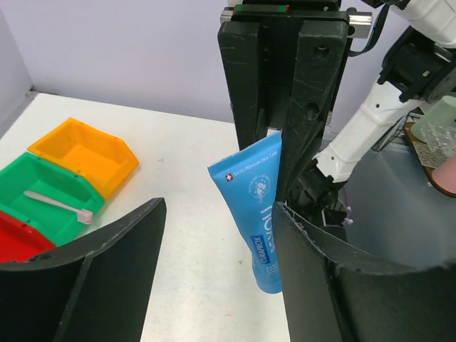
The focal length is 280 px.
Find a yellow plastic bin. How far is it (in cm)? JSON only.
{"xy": [78, 147], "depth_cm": 67.2}
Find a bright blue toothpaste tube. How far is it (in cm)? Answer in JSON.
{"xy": [244, 177], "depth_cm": 15.2}
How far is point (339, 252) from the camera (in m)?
0.079
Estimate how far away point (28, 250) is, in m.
0.509
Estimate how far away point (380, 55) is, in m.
0.677
